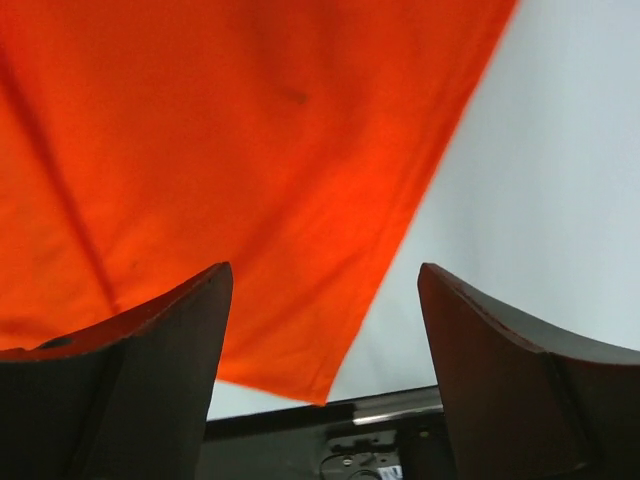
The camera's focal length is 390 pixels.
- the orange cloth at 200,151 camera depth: 26 centimeters
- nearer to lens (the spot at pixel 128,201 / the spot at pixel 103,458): the spot at pixel 103,458
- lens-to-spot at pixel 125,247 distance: 29 centimeters
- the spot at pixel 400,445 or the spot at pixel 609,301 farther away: the spot at pixel 400,445
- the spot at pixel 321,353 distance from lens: 34 centimeters
